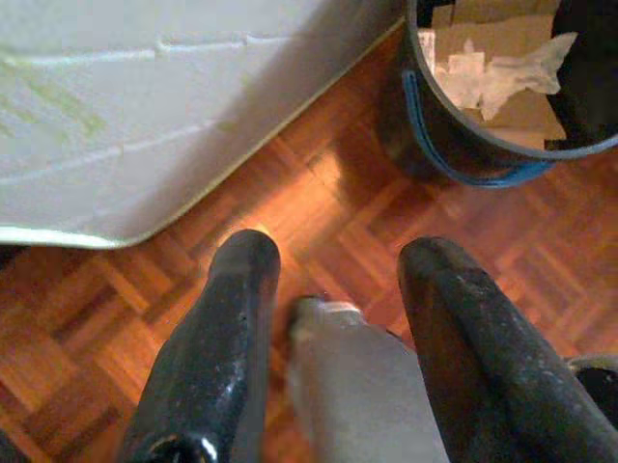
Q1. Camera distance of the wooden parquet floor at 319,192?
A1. 0.655 m.

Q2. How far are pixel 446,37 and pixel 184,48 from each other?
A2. 0.368 m.

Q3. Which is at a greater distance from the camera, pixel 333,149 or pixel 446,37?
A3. Pixel 333,149.

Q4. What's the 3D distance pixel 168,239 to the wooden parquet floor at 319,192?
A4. 0.258 m.

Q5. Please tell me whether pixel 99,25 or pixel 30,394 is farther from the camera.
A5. Pixel 30,394.

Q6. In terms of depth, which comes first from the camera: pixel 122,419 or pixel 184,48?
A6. Pixel 184,48.

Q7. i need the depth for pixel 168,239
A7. 0.640 m.

